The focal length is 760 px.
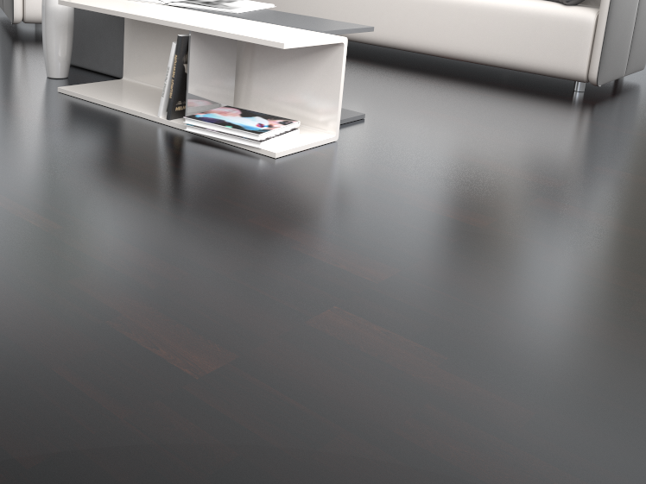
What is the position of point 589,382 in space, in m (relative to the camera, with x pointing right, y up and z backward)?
(0.39, -0.20, -1.16)

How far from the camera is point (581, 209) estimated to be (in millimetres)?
1879

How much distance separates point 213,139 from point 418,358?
1.18 metres

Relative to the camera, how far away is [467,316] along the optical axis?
1.31m

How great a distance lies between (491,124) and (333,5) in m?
1.62

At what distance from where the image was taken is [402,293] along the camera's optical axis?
1366mm

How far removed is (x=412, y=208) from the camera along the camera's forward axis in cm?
178

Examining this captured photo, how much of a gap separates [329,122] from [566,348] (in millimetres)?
1188

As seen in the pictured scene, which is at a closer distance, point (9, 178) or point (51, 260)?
point (51, 260)

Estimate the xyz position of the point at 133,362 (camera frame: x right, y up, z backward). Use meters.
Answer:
(-0.26, -0.16, -1.09)

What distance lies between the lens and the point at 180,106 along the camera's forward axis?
226 centimetres

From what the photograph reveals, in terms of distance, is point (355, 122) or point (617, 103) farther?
point (617, 103)

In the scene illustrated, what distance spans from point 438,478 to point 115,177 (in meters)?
1.14

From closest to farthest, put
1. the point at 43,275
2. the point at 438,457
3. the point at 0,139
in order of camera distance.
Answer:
1. the point at 438,457
2. the point at 43,275
3. the point at 0,139

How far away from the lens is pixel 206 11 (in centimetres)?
247

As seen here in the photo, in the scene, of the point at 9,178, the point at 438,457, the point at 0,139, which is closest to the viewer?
the point at 438,457

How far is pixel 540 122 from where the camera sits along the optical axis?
274cm

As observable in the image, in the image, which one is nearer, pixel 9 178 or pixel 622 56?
pixel 9 178

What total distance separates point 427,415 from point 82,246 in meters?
0.73

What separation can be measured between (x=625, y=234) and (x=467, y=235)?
15.1 inches

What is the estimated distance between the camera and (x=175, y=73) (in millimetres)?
2185

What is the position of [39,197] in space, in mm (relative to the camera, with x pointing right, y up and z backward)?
(-610, 96, -1630)

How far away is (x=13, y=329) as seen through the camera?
3.74 ft
